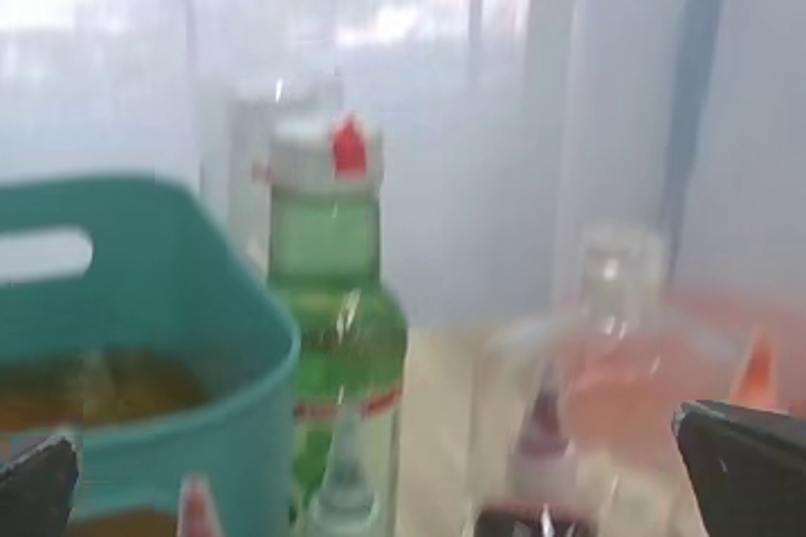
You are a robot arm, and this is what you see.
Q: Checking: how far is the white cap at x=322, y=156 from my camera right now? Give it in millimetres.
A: about 296 millimeters
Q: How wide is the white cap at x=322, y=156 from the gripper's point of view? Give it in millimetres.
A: about 26 millimeters
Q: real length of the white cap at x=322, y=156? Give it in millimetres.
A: about 38 millimeters
